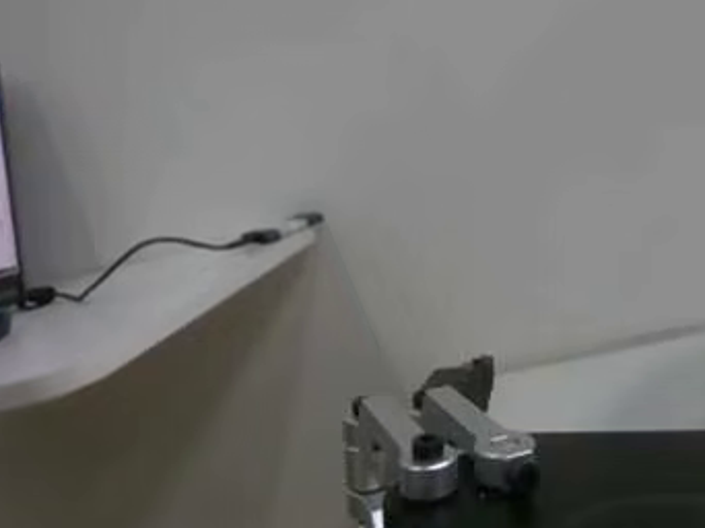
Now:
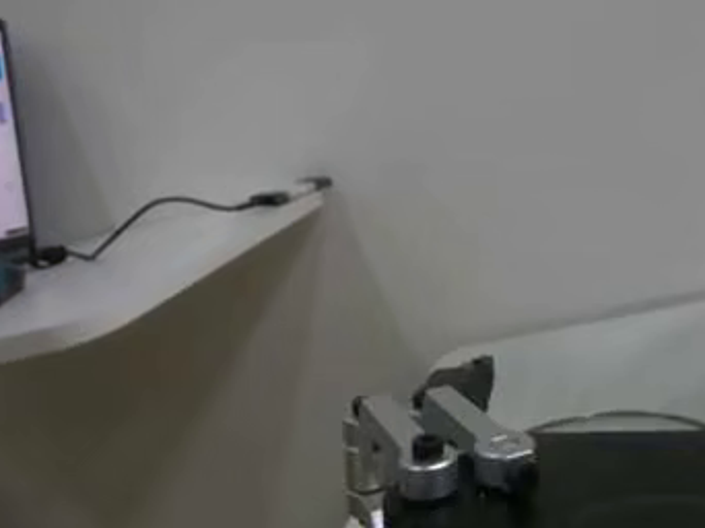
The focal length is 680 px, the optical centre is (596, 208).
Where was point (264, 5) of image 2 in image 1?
[257, 42]
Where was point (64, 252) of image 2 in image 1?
[53, 293]
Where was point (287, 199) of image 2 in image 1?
[278, 236]
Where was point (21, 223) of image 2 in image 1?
[10, 263]
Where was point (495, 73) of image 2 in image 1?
[488, 108]
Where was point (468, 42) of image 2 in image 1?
[461, 78]
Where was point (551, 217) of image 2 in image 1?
[544, 252]
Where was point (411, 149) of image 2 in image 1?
[403, 185]
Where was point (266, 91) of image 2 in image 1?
[259, 128]
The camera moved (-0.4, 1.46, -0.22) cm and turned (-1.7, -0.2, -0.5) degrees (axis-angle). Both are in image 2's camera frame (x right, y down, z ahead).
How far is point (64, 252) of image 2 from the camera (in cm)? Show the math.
Match in image 1: (53, 293)
Lens distortion: too large to triangulate
Depth ≈ 64.0 cm
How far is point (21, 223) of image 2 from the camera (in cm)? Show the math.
Match in image 1: (10, 263)
Lens distortion: too large to triangulate
Depth ≈ 68.8 cm
